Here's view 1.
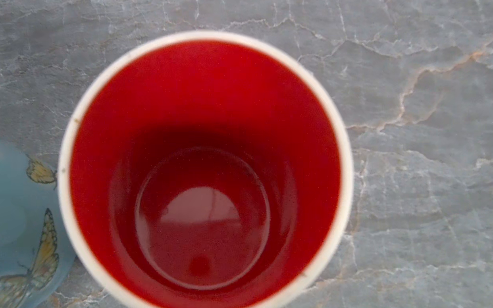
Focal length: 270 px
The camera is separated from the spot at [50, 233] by 10.6 centimeters.
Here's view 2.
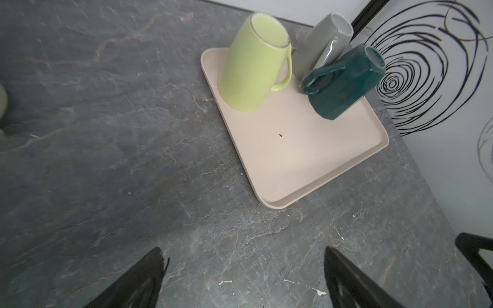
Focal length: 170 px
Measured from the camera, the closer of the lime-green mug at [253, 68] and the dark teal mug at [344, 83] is the lime-green mug.
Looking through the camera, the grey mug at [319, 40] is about 30.8 centimeters away.
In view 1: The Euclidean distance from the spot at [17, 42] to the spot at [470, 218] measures 30.5 centimeters.
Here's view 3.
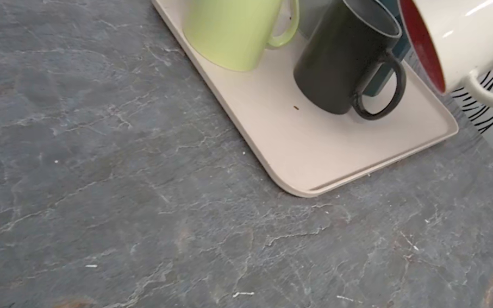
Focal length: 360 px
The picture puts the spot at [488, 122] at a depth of 62.1 centimeters.
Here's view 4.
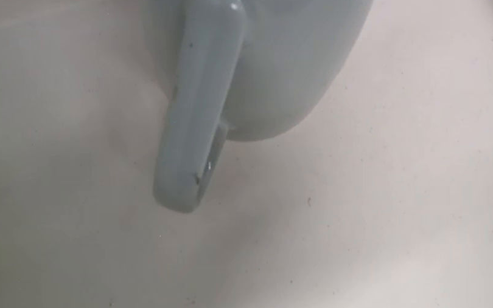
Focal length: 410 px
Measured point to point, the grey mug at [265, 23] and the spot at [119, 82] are 10.3 centimeters apart.
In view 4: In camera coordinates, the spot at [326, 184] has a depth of 17.8 centimeters.
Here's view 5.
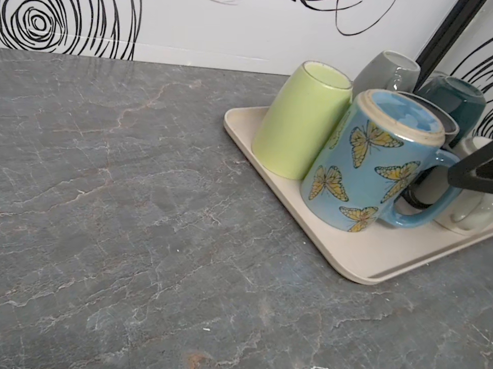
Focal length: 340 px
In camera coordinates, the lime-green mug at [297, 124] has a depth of 40.7 centimeters.
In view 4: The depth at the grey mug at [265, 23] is 9.6 centimeters.
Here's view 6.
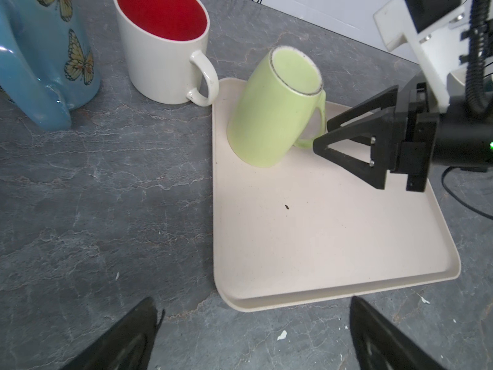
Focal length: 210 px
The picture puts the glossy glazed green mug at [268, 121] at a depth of 20.6 centimeters.
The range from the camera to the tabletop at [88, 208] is 19.2 centimeters.
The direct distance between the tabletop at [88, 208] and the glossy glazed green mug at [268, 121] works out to 18.3 centimeters.
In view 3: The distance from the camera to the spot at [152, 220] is 25.0 centimeters.
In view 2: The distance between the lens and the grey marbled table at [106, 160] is 19.3 centimeters.
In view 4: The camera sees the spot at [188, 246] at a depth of 17.1 centimeters.
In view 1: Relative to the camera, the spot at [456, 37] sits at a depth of 20.8 centimeters.
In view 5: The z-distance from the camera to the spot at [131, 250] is 27.8 centimeters.
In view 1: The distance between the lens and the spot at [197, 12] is 19.0 centimeters.
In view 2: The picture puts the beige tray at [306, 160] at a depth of 30.1 centimeters.
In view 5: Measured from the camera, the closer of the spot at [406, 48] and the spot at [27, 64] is the spot at [27, 64].
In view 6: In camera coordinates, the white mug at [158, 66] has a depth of 20.8 centimeters.
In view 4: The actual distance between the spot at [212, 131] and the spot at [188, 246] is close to 6.9 centimeters.
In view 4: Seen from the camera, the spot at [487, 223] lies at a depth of 18.0 centimeters.
